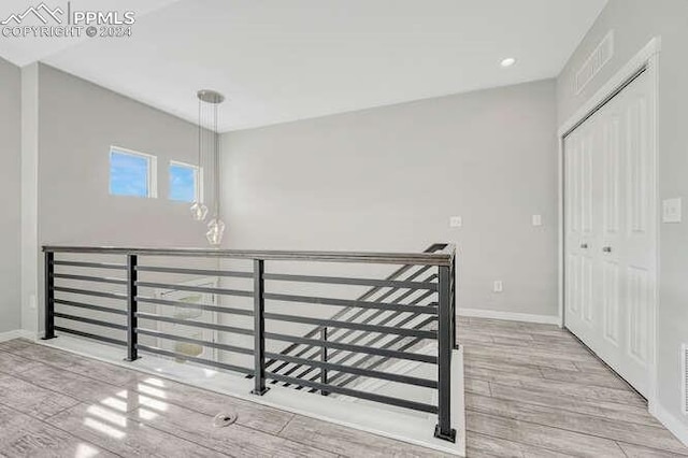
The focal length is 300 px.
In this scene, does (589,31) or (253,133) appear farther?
(253,133)

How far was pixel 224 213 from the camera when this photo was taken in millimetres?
5387

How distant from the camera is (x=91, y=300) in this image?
3525mm

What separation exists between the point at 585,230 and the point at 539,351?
46.1 inches

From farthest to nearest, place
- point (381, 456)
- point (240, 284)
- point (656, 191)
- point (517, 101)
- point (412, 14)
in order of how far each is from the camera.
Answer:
point (240, 284)
point (517, 101)
point (412, 14)
point (656, 191)
point (381, 456)

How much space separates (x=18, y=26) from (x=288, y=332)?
4.59 meters

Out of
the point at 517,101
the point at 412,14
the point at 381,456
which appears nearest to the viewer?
the point at 381,456

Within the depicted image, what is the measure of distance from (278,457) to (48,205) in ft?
11.7

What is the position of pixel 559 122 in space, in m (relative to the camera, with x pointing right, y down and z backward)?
(2.34, -1.16, -3.28)

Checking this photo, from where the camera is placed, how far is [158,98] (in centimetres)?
398

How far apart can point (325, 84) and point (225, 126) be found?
228 centimetres

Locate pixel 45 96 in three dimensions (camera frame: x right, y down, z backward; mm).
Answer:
(-3119, -1388, -3158)

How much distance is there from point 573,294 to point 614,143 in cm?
153

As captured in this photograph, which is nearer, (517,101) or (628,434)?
(628,434)

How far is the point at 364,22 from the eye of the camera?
2.53m

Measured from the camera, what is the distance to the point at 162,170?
14.6 ft

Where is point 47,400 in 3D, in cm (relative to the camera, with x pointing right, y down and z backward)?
(-185, 107, -189)

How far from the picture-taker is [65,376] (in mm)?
2184

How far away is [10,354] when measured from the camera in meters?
2.65

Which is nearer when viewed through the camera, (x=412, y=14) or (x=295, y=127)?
(x=412, y=14)

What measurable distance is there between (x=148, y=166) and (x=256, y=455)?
428 cm

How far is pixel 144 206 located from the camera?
4.21 metres

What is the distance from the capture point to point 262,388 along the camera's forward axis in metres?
1.88
